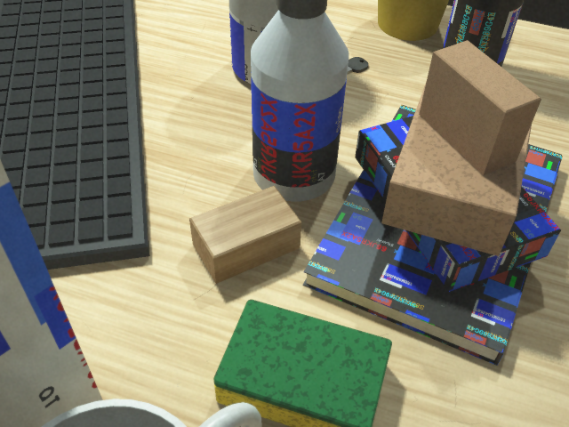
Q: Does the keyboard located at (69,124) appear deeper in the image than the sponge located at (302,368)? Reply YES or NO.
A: YES
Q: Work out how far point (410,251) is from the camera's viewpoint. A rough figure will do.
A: 17 inches
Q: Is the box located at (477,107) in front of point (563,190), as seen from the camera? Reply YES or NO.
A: YES
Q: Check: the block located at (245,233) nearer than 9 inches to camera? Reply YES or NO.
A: NO
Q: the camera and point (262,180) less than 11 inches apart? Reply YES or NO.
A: NO
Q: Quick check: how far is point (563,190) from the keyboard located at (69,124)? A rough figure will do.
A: 15 inches
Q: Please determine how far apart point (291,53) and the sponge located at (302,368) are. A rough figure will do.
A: 7 inches
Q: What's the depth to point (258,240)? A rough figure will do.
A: 16 inches
